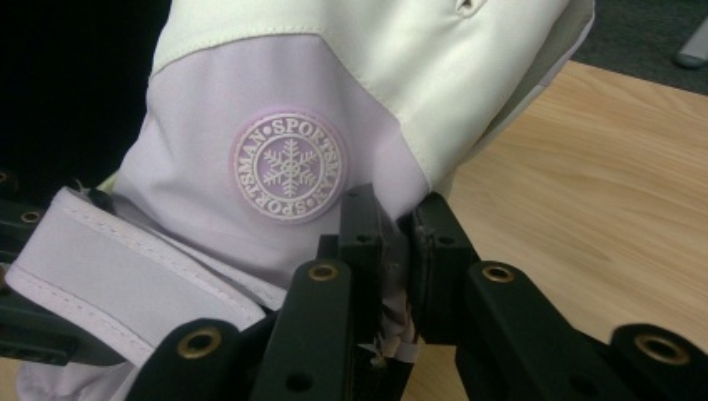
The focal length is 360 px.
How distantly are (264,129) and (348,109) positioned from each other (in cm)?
2.1

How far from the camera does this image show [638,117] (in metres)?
0.321

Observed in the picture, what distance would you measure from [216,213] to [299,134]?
0.028 metres

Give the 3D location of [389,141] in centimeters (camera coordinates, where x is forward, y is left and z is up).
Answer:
(9.0, -0.9, 1.5)

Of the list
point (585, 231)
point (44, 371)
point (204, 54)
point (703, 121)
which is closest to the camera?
point (204, 54)

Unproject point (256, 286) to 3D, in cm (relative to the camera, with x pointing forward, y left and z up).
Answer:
(8.5, 2.3, -2.0)

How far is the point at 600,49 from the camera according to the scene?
124.3cm

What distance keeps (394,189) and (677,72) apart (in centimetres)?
148.6

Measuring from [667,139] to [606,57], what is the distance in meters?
1.172

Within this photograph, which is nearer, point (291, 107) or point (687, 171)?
point (291, 107)

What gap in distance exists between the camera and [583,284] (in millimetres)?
261

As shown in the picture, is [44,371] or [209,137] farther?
[44,371]

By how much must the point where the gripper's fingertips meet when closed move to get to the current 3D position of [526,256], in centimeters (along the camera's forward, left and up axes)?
(16.9, -12.6, -3.7)

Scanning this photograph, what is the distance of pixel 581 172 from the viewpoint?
306 mm

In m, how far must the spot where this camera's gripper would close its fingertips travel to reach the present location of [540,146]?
0.276

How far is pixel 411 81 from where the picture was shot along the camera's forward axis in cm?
8.8

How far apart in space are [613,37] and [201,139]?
159.6cm

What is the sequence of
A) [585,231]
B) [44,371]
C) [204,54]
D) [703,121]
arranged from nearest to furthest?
[204,54]
[44,371]
[585,231]
[703,121]

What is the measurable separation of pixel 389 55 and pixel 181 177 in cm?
5.9

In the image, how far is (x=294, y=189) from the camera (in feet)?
0.292

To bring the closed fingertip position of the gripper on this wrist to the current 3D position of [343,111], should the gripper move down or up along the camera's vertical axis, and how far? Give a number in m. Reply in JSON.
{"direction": "up", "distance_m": 0.028}

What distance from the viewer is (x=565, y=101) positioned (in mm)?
348

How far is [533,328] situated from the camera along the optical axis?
56 millimetres

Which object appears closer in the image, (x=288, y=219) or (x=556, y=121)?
(x=288, y=219)

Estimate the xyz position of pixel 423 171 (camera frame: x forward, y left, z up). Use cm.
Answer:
(8.9, -1.7, 0.7)

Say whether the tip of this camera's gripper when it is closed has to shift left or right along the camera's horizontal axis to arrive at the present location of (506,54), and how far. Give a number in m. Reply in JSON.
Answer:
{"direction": "right", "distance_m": 0.027}

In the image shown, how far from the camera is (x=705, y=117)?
12.10 inches
